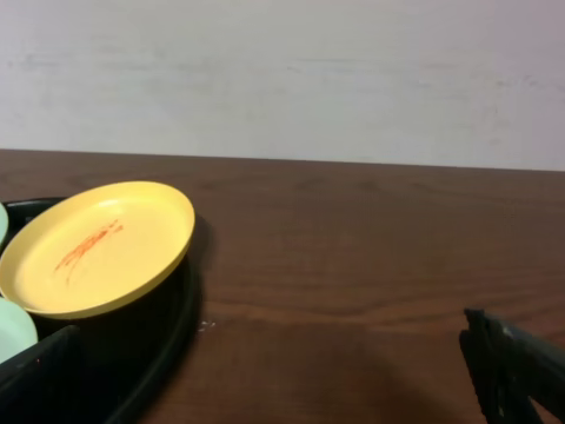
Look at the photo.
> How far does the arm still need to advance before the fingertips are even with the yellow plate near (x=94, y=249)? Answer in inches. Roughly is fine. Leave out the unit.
10
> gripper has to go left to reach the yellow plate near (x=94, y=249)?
yep
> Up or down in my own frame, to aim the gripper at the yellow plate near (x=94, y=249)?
down
